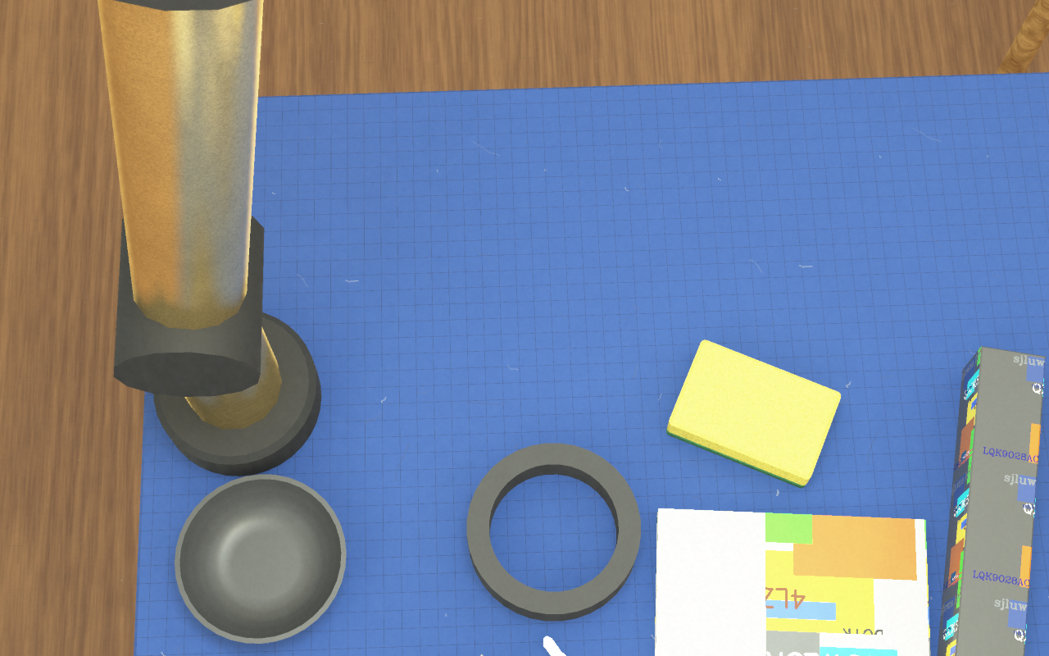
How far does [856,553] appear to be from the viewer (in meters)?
0.997

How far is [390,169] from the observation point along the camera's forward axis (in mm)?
1091

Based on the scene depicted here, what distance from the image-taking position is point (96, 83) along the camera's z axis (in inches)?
83.51

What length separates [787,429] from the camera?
3.305 feet

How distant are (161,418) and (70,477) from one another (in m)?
1.007

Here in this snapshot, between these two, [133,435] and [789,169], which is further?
[133,435]

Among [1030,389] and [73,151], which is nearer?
[1030,389]

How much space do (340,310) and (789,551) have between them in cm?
31.3

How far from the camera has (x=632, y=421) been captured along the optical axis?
103.5cm

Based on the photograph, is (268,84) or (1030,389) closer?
(1030,389)

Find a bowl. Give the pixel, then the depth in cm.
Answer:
[260, 558], 100.2 cm

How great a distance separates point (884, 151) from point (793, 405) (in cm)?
19.5

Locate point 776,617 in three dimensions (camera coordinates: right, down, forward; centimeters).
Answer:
(14.7, 16.8, 98.5)

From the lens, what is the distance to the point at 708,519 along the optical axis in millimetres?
1004

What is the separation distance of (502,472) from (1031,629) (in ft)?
1.063

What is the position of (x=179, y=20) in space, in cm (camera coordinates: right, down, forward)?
(-11.2, -10.0, 55.0)

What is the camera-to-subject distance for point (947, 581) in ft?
3.249

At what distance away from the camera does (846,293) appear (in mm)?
1063
